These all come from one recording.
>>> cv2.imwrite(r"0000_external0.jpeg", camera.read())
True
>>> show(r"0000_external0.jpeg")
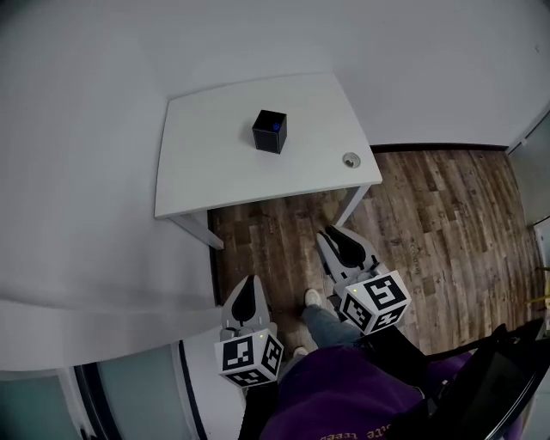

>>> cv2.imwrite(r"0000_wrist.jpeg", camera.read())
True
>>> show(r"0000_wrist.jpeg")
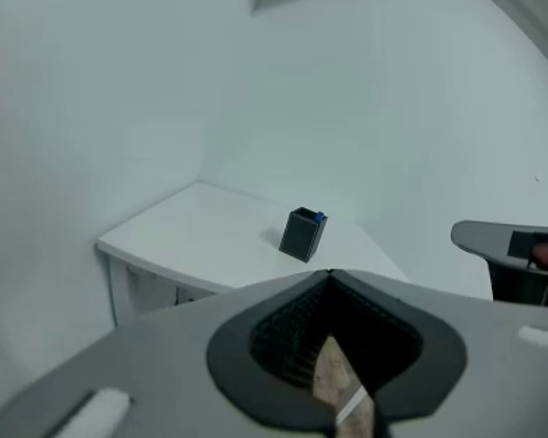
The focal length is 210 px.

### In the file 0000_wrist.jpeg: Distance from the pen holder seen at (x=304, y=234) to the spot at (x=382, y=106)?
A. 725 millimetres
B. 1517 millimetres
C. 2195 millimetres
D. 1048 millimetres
A.

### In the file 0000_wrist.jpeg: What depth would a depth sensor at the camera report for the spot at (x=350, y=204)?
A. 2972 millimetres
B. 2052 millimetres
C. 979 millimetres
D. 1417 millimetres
C.

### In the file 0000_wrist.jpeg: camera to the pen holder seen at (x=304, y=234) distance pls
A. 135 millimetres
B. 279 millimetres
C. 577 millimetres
C.

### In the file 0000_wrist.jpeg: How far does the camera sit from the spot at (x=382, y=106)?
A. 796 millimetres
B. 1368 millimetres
A.

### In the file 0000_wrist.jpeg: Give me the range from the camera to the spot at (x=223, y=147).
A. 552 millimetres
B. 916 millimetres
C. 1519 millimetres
B.

